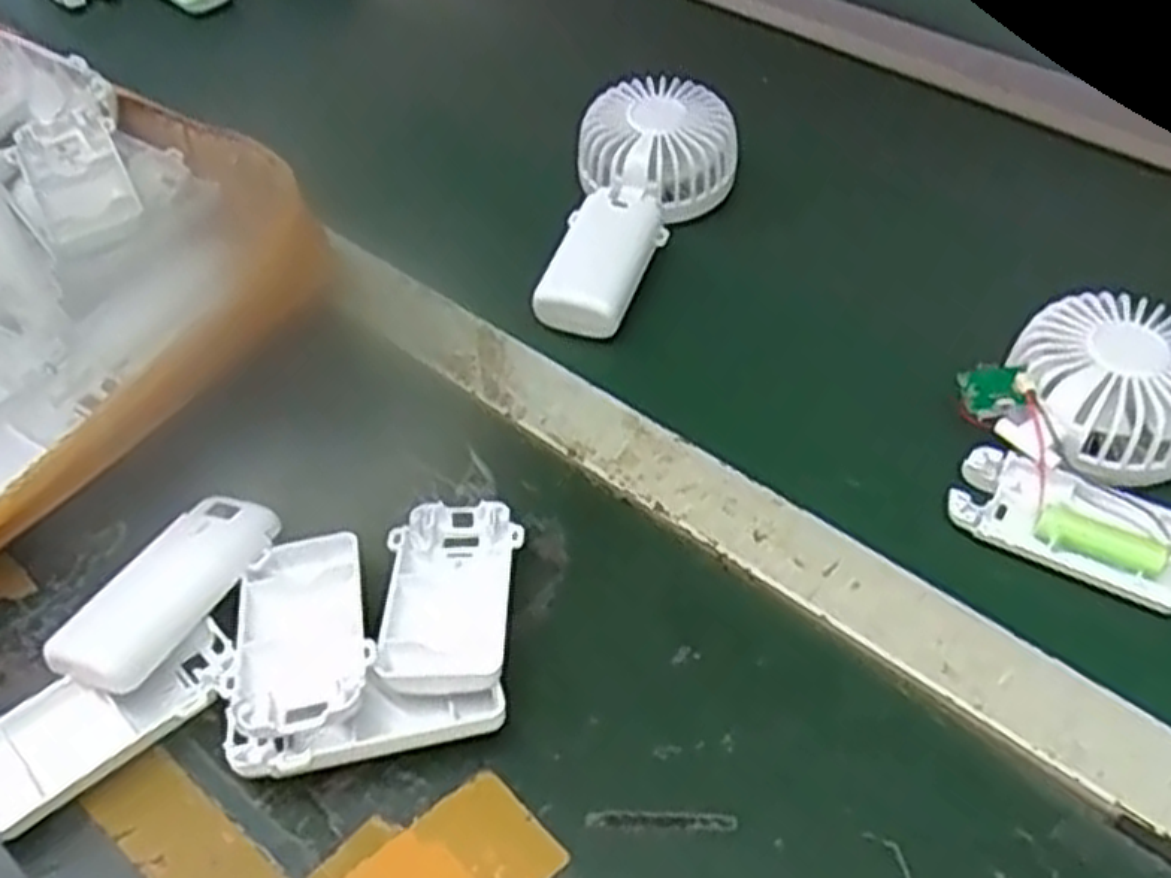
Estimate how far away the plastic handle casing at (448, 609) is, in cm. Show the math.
Endpoints: (441, 502), (441, 696)
Real span ≈ 7.5 cm
Apparent span = 696 - 502 = 194 px
Focal length ≈ 1080 px
Depth = focal length * real span / apparent span = 1080 * 7.5 / 194 = 41.8 cm
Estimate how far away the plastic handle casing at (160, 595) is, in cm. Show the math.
Endpoints: (255, 502), (77, 682)
Real span ≈ 9.8 cm
Apparent span = sqrt((255 - 77)^2 + (682 - 502)^2) = 253 px
Depth = focal length * real span / apparent span = 1080 * 9.8 / 253 = 41.8 cm
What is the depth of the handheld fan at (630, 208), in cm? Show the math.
Endpoints: (674, 76), (601, 341)
Real span ≈ 14.8 cm
Apparent span = sqrt((674 - 601)^2 + (341 - 76)^2) = 275 px
Depth = focal length * real span / apparent span = 1080 * 14.8 / 275 = 58.1 cm
